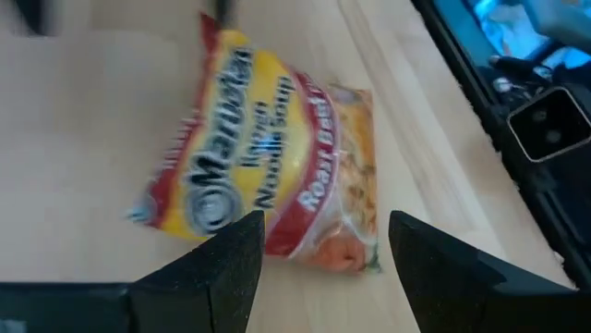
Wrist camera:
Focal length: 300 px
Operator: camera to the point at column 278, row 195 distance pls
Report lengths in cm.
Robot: 13
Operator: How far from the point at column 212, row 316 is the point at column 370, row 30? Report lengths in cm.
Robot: 27
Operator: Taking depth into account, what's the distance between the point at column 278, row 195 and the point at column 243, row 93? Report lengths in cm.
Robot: 5
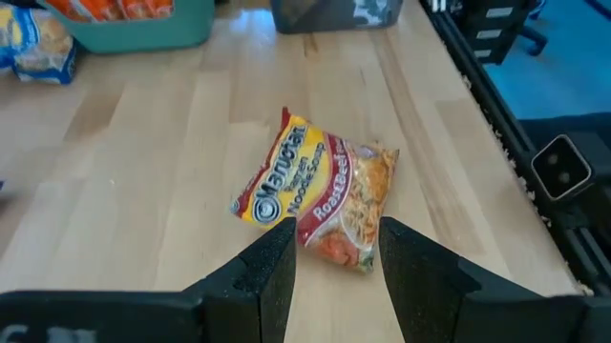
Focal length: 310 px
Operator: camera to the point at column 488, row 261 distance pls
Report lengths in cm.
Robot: 25
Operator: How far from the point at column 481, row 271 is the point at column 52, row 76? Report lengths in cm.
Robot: 51
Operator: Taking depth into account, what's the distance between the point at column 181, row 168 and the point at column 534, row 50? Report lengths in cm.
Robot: 204
